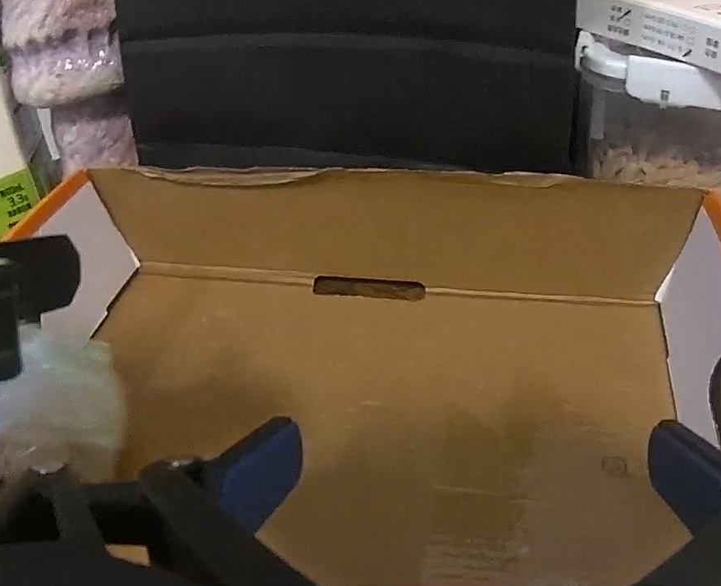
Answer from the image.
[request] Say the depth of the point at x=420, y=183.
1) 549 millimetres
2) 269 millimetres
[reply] 2)
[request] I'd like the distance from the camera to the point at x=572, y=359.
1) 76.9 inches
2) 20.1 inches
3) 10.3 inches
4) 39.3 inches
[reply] 3)
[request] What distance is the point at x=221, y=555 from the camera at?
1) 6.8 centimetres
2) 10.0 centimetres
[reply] 1)
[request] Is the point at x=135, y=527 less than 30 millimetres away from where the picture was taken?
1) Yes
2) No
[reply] 2)
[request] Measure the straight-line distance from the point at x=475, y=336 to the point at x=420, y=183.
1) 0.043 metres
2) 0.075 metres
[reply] 2)
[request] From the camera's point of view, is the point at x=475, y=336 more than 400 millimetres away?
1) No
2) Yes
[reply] 1)
